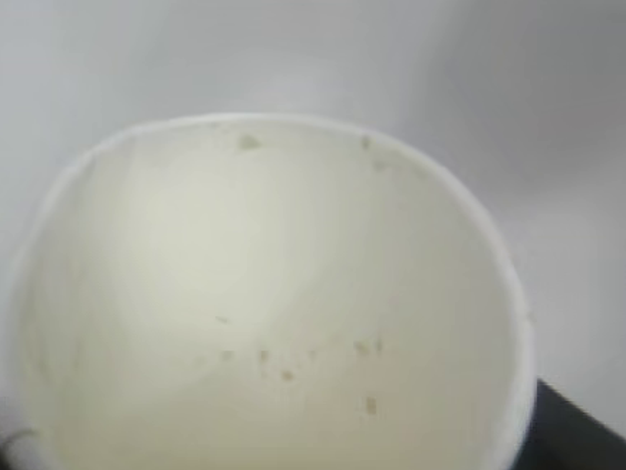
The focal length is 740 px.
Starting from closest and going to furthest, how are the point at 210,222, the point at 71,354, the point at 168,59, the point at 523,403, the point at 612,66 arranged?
the point at 523,403, the point at 71,354, the point at 210,222, the point at 612,66, the point at 168,59

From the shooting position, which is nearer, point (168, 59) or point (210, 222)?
point (210, 222)

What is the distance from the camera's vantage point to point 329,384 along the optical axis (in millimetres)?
162

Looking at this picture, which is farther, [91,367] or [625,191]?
[625,191]

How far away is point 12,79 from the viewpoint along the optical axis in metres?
0.34

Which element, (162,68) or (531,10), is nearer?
(531,10)

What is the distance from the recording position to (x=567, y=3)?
0.24m

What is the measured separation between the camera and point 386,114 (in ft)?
0.88

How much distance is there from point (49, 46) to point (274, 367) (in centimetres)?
22.5

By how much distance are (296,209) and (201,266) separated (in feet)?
0.07

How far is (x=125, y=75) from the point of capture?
0.31m

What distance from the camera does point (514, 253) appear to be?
10.12 inches

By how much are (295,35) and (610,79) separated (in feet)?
0.36

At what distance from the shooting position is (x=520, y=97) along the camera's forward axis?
0.817 ft

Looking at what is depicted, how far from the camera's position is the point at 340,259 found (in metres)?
0.15

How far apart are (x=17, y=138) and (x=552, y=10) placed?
0.24 meters

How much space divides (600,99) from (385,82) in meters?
0.07

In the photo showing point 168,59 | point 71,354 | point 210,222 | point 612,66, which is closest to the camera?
point 71,354

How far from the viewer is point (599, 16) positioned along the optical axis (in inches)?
9.33

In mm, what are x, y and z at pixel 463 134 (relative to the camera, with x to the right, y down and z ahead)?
(51, -35, 258)

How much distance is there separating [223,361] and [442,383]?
0.158ft

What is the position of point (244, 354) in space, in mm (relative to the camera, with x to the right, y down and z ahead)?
(-15, 26, 160)

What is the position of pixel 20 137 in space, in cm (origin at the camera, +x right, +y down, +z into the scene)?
(-13.6, -4.5, 33.8)
